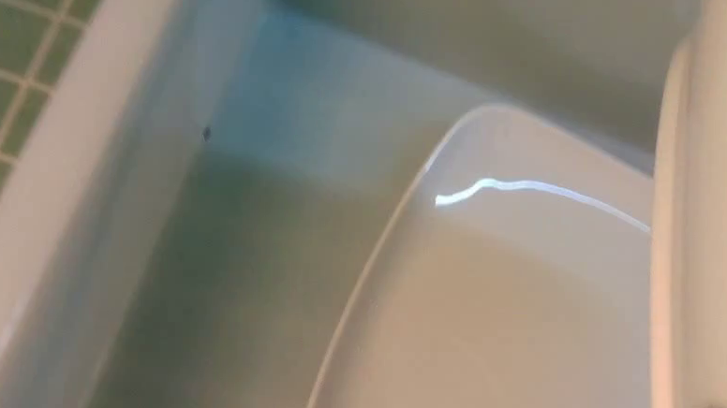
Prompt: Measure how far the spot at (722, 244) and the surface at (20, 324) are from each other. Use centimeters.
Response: The distance is about 19.1 centimetres.

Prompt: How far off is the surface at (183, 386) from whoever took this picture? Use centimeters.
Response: Maybe 36.2 centimetres.

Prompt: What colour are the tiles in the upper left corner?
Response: The tiles are green.

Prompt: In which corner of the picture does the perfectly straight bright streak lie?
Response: The bright streak is not perfectly straight but wavy, and it lies in the right half of the picture rather than in a corner.

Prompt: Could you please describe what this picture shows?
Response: The picture shows a blurry close view of a pale, smooth object with a curved rim and a bright wavy streak on it, beside a pale straight edge and a corner of green tiles.

